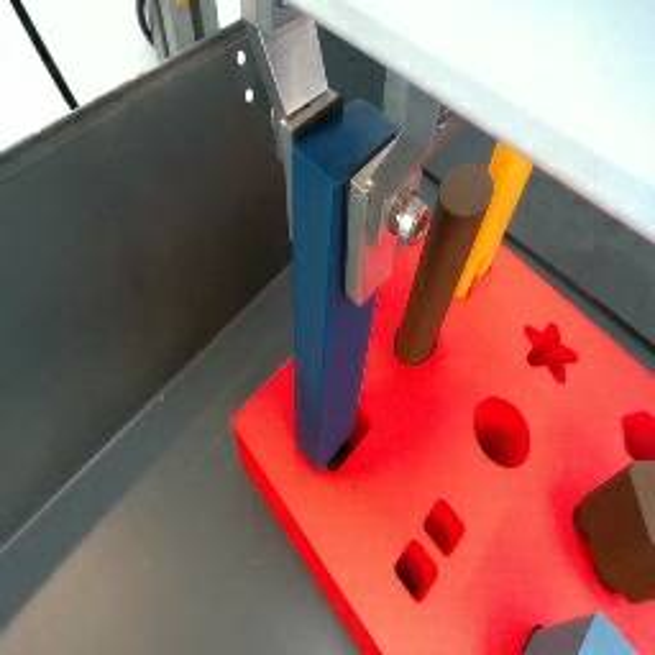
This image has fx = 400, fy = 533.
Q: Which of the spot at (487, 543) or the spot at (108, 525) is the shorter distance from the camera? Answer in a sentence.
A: Between the spot at (487, 543) and the spot at (108, 525), the lens is nearest to the spot at (487, 543).
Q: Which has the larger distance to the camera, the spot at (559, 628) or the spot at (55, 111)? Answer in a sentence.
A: Between the spot at (55, 111) and the spot at (559, 628), the one that lies farther from the camera is the spot at (55, 111).
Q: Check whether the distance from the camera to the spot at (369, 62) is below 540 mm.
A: yes
